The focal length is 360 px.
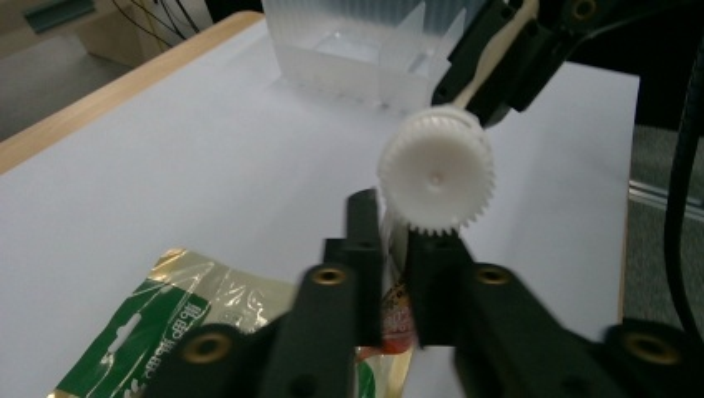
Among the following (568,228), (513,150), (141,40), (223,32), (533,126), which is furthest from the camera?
(141,40)

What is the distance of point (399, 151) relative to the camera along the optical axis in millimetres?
74

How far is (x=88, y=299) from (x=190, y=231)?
0.256ft

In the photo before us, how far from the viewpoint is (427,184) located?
0.075 m

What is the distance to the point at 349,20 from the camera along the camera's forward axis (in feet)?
1.593

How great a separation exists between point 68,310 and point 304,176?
0.193 m

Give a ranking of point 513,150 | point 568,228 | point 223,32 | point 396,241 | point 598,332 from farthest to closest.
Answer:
point 223,32
point 513,150
point 568,228
point 598,332
point 396,241

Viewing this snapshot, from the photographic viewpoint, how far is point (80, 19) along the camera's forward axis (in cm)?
122.4

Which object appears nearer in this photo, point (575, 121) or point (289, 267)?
point (289, 267)

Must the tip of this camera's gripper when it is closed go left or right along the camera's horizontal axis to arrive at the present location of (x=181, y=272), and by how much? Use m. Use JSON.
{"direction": "left", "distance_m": 0.126}

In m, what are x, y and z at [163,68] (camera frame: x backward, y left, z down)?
(-0.484, 0.256, -0.176)

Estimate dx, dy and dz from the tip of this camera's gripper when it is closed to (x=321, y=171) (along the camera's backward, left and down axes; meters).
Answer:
(-0.209, 0.037, -0.032)

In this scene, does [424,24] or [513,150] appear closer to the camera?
[513,150]

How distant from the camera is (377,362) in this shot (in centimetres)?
20.7

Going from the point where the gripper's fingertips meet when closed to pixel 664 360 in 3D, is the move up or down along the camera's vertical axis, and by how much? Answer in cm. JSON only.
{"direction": "down", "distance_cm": 1.7}

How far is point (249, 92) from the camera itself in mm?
408

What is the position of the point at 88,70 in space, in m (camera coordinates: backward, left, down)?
(-1.634, 1.207, -0.589)

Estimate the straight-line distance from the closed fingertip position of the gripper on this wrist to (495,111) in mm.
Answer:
52

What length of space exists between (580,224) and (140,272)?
333mm

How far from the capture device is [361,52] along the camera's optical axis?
46.4 cm

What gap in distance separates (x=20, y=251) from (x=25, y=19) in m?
1.267

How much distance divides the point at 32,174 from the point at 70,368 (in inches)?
8.12

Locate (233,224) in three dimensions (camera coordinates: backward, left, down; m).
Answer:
(-0.285, 0.094, 0.020)

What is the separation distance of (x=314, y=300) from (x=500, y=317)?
0.032 meters

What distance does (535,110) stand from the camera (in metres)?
0.377

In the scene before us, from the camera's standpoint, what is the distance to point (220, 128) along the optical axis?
36.5cm

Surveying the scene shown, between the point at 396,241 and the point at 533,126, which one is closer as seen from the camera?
the point at 396,241
